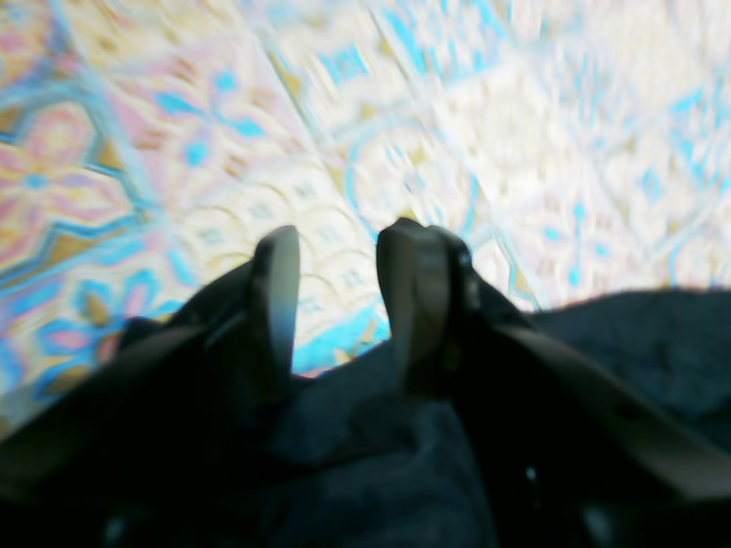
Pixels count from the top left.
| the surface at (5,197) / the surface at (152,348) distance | 184 mm |
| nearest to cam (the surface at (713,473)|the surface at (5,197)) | the surface at (713,473) |
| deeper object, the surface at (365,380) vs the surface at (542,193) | the surface at (542,193) |
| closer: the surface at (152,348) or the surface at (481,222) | the surface at (152,348) |
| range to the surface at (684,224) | 316 mm |
